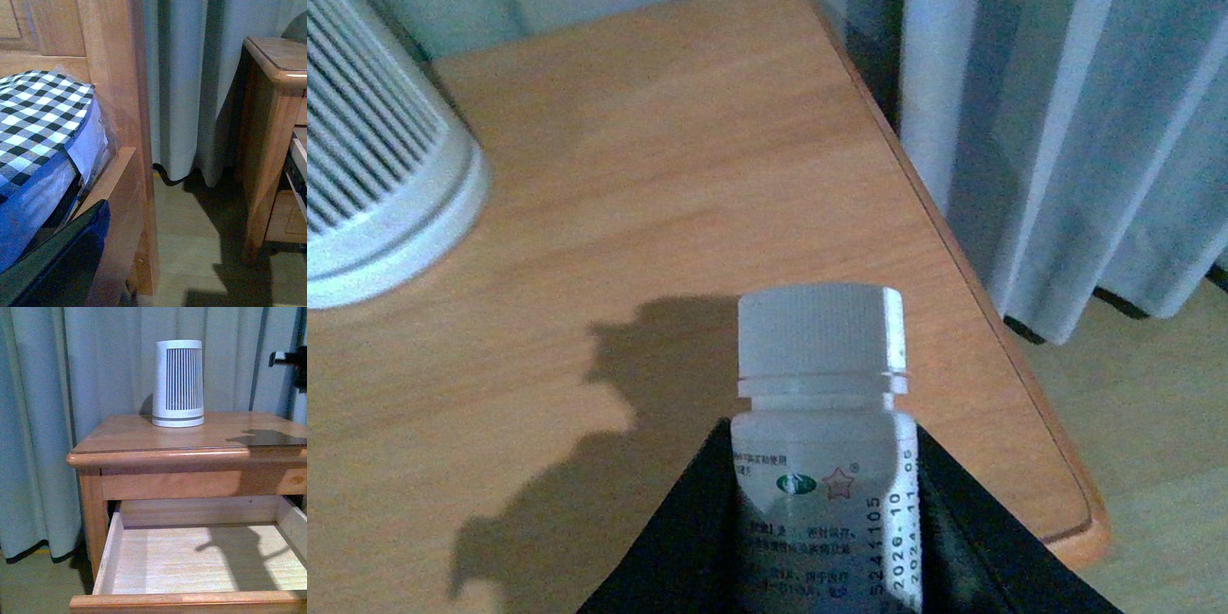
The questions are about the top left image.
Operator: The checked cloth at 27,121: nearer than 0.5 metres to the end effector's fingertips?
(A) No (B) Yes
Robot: B
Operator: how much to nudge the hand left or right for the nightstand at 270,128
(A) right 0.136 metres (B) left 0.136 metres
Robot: A
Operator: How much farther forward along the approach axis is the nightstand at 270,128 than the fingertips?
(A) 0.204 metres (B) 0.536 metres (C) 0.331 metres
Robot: C
